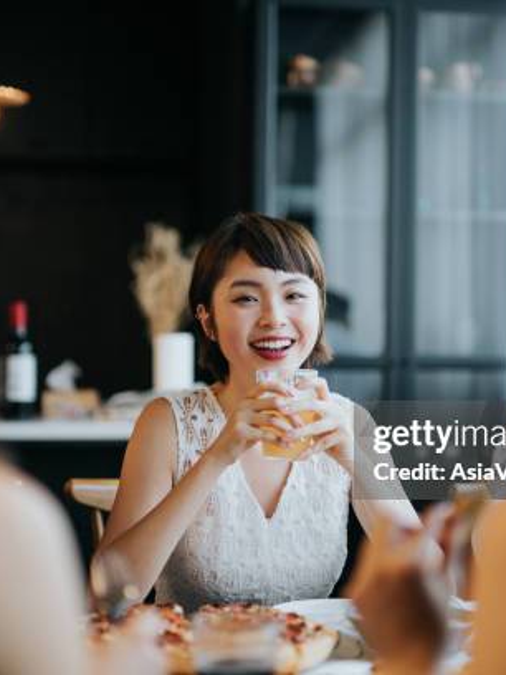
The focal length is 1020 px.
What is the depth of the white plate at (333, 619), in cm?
114.6
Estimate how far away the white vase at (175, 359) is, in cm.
296.5
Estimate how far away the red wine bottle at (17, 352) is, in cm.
294.7
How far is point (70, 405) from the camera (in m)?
2.998
